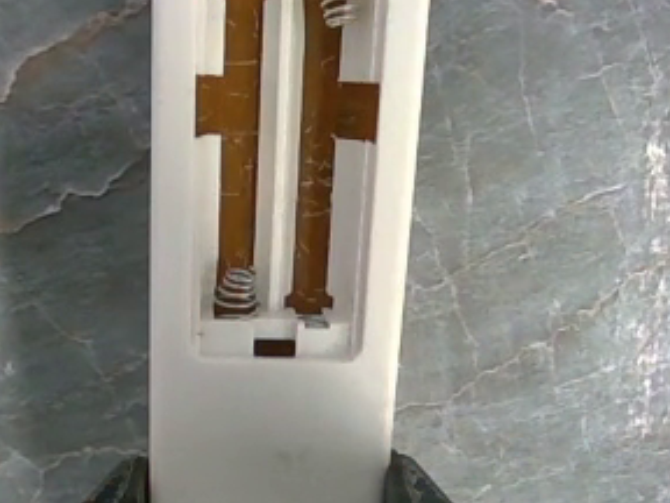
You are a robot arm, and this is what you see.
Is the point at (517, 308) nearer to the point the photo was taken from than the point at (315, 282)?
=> no
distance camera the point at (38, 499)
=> 165 mm, roughly.
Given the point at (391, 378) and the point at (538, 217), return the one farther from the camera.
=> I think the point at (538, 217).
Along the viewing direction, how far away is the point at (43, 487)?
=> I'd estimate 165 mm.
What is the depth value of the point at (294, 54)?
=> The depth is 128 mm.
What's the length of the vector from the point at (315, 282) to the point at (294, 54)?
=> About 32 mm apart.
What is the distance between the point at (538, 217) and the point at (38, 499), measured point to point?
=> That's roughly 111 mm.
